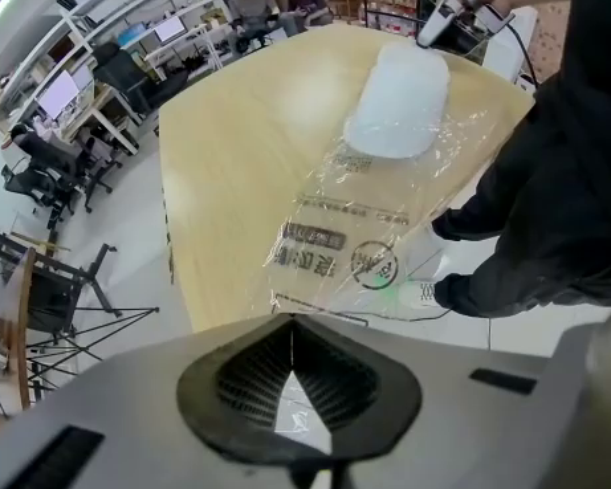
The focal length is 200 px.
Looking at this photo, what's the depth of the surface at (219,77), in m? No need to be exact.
Around 0.37 meters.
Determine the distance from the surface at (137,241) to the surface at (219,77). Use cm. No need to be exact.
About 140 centimeters.
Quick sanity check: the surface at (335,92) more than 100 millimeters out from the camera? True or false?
true
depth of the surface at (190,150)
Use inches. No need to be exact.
Somewhere near 10 inches.
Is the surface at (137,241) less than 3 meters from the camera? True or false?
true
